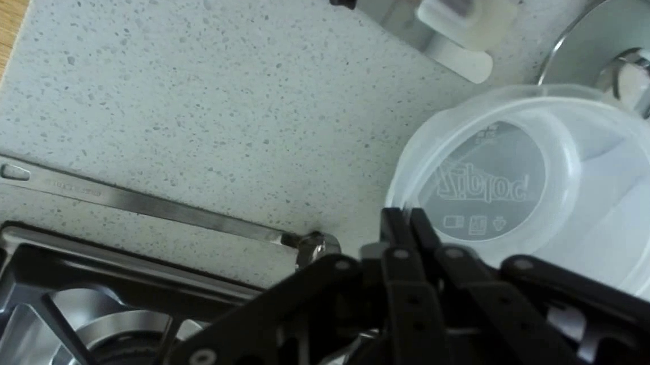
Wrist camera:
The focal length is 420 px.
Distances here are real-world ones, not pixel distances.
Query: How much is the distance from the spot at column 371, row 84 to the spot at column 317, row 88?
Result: 4.8 cm
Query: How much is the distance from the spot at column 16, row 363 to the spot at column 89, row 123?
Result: 27.1 cm
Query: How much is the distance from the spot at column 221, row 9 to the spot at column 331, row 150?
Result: 14.2 cm
